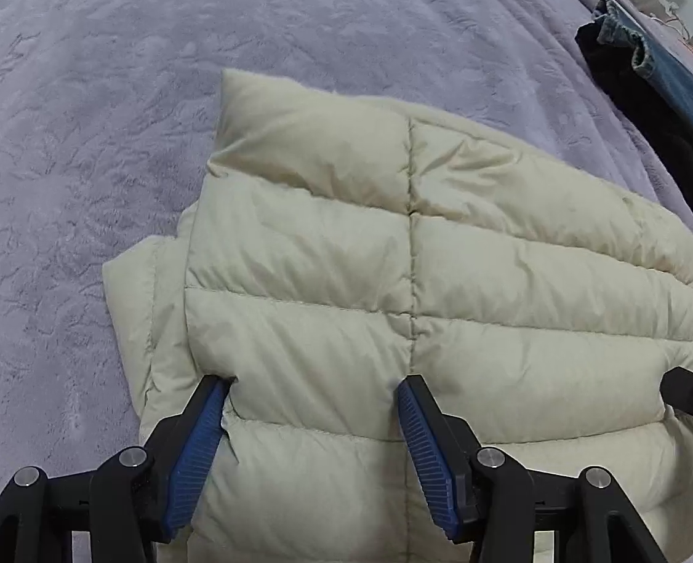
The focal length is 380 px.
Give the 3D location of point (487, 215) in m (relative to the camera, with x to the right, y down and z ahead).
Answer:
(0.057, -0.026, 0.144)

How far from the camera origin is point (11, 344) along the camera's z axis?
12.4 cm

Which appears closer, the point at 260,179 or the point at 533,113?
the point at 260,179

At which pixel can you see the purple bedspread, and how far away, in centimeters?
[62, 80], 17.8 centimeters

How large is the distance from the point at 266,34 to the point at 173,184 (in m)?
0.15

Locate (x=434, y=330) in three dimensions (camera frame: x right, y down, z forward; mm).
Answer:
(30, 16, 126)

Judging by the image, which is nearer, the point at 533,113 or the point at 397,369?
the point at 397,369

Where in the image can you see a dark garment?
(679,111)

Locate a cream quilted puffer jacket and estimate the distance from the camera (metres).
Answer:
[432, 296], 0.127 metres

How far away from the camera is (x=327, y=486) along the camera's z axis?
0.343 ft

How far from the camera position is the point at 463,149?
0.15m

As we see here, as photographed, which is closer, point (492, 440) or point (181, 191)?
point (492, 440)

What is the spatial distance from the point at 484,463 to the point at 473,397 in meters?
0.05

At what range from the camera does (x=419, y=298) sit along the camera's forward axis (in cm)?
12.7

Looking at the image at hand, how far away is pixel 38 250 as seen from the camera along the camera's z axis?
0.14 meters

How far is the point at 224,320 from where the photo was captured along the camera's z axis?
0.367 ft

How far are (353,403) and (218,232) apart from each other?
70mm

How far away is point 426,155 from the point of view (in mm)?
143

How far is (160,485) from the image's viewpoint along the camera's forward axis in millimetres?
65

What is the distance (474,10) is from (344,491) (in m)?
0.45
